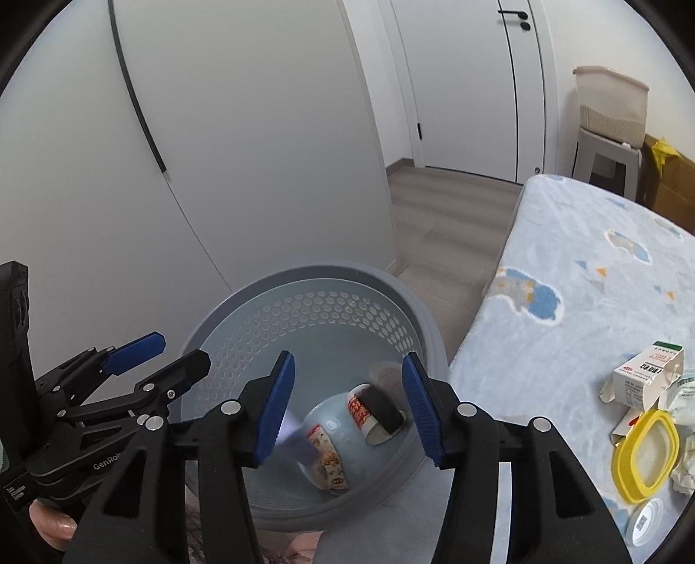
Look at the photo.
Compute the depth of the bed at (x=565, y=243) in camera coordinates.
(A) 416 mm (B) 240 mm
B

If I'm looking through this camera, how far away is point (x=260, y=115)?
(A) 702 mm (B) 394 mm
B

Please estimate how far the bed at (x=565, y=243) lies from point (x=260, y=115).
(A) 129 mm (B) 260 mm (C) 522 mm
C

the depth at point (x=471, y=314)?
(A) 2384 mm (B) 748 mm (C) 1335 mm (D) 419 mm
B

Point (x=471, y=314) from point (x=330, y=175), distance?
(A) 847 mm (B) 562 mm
B

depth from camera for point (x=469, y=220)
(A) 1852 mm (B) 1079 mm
B

